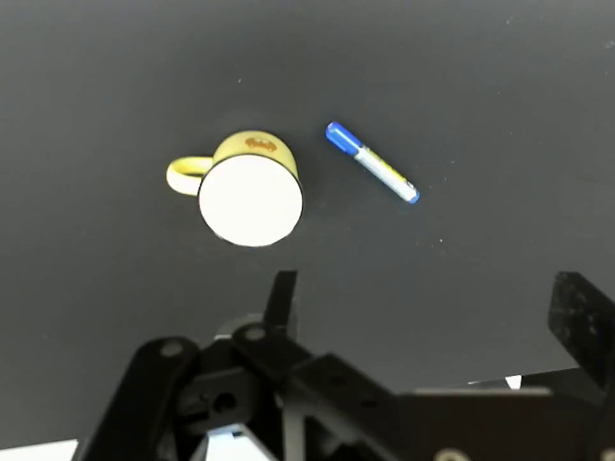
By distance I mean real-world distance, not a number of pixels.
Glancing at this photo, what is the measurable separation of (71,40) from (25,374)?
0.43 m

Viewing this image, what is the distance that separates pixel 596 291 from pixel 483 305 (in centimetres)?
52.2

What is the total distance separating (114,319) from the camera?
0.59 m

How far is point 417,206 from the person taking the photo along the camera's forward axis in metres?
0.54

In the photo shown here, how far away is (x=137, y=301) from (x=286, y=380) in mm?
531

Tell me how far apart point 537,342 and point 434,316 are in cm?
16.7

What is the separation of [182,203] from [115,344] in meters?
0.22

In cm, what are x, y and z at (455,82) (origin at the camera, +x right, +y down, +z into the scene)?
(15.1, -15.1, 47.1)

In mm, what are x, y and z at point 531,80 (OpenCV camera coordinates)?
(232, -155, 473)

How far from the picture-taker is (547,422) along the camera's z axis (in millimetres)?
85

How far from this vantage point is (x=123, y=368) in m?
0.63

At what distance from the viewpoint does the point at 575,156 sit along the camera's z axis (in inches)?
20.40

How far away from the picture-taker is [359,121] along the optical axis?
0.49m

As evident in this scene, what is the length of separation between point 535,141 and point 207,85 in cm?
35.4

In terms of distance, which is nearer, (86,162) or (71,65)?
(71,65)

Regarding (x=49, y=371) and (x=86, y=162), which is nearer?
(x=86, y=162)

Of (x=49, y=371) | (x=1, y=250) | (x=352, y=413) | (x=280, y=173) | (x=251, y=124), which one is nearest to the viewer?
(x=352, y=413)

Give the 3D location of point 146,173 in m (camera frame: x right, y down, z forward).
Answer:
(-0.165, -0.059, 0.497)

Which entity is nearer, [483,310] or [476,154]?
[476,154]

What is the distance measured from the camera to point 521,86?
47.6cm

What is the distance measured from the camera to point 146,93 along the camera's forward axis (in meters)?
0.46

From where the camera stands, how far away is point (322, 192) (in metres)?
0.53

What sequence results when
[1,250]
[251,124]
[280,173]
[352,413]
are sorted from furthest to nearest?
[1,250] > [251,124] > [280,173] > [352,413]
